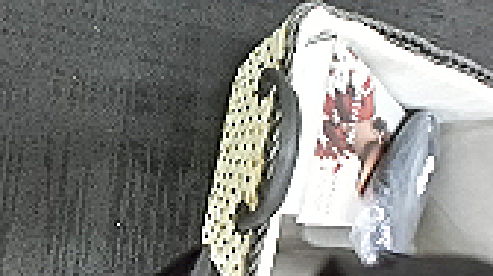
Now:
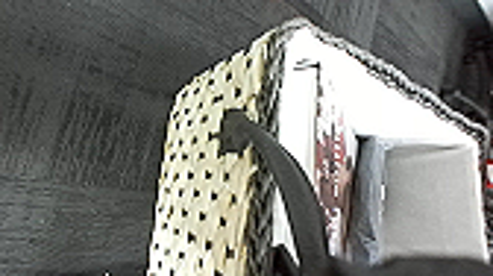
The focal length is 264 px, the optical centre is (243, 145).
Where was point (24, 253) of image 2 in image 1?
out of view
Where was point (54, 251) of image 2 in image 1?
out of view
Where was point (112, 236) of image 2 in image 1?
out of view
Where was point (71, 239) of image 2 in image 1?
out of view
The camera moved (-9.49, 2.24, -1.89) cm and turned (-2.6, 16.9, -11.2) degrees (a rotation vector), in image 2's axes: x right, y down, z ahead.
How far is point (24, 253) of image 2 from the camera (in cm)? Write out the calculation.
Same point in image 1: out of view, so can't triangulate
Depth by eye ≈ 25.9 cm
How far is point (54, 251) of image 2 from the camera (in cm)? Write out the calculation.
Same point in image 1: out of view, so can't triangulate
Depth by eye ≈ 27.3 cm
